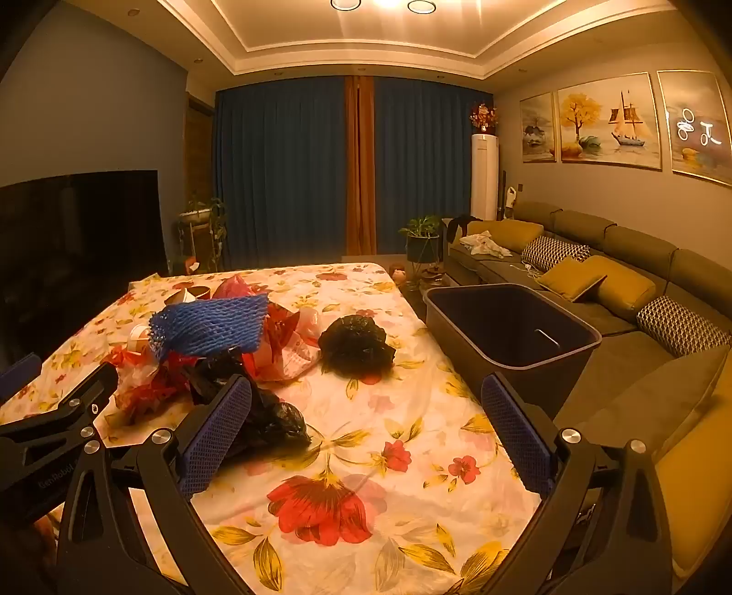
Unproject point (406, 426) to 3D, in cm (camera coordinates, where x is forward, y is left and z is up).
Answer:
(26.5, -4.3, -12.8)

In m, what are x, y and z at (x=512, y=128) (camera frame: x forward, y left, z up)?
(2.726, -1.877, 2.162)

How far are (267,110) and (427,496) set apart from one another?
3.814 metres

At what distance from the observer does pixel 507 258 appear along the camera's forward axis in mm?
2280

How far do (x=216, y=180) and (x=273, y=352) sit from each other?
3568mm

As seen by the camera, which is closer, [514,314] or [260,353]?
[260,353]

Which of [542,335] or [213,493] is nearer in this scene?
[213,493]

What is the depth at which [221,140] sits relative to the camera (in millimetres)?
2830

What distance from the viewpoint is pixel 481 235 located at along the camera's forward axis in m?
2.557

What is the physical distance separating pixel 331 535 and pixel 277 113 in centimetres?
377.1

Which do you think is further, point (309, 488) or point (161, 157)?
point (161, 157)

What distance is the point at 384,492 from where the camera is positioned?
193 mm

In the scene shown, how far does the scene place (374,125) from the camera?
118.45 inches

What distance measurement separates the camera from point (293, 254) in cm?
347.2

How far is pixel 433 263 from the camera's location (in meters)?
1.602

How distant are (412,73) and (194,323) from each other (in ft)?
12.221

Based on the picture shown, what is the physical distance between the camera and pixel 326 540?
0.497 feet

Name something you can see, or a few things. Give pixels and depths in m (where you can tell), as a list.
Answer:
- sofa (639,247)
- dark grey bin (517,330): 0.498 m
